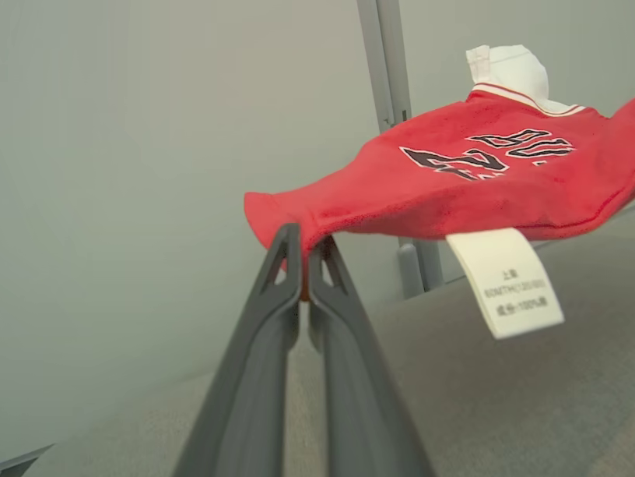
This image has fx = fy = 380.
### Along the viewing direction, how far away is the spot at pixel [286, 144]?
around 58.9 cm

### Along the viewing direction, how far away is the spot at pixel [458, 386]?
around 33.4 cm

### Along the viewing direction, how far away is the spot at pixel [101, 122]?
around 49.4 cm

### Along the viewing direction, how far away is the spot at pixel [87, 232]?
around 55.7 cm

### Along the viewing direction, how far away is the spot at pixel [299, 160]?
around 60.8 cm

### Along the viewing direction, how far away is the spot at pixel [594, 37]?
around 68.3 cm

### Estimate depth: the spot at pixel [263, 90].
around 54.2 cm

